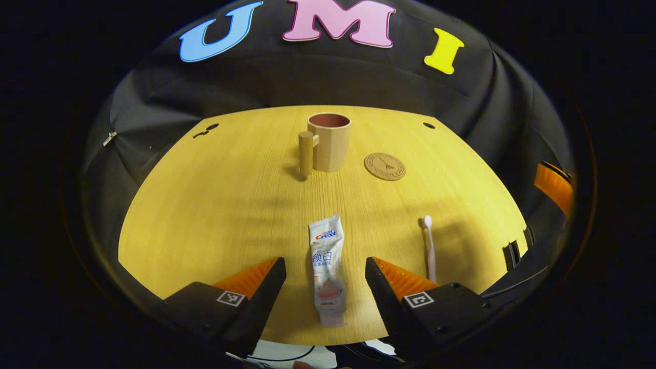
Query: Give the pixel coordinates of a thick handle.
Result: (306, 153)
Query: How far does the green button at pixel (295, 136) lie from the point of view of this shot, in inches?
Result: No green button in this image.
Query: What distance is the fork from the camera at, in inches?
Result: Fork not visible.
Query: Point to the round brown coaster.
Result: (385, 166)
